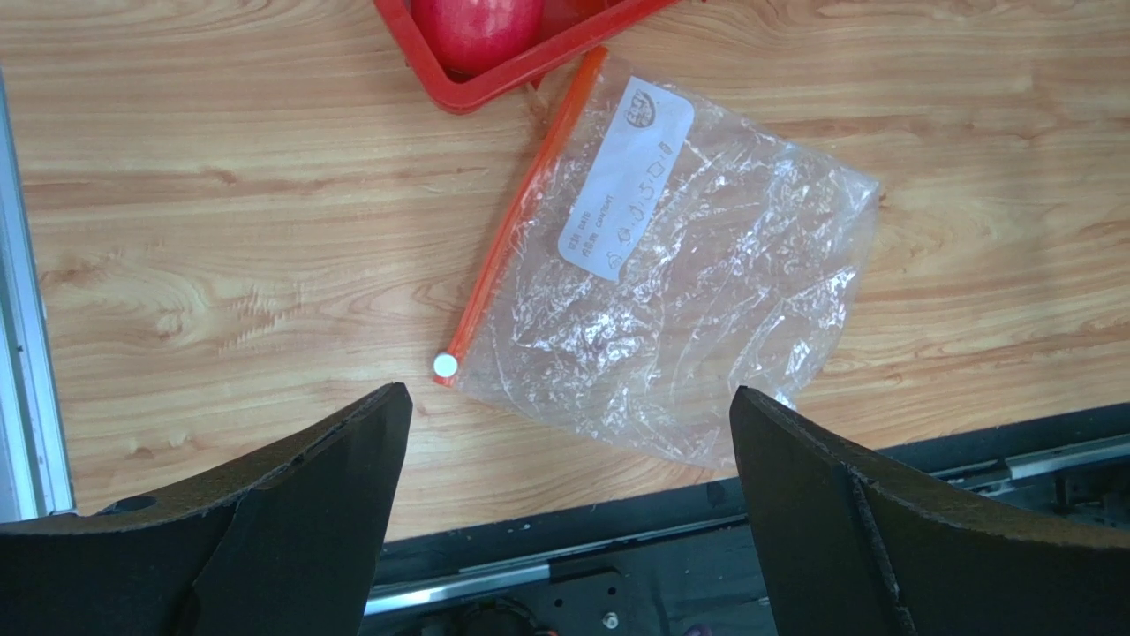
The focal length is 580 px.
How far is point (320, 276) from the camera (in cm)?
38.3
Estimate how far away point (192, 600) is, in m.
0.064
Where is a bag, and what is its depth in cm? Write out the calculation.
Location: (665, 290)
Endpoints: (595, 438), (746, 120)
Apparent size = √((746 − 595)² + (438 − 120)²) = 352 px
Physical size ≈ 26.8 cm
Depth = focal length × physical size / apparent size = 580 × 26.8 / 352 = 44.2 cm
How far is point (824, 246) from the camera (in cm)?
45.7
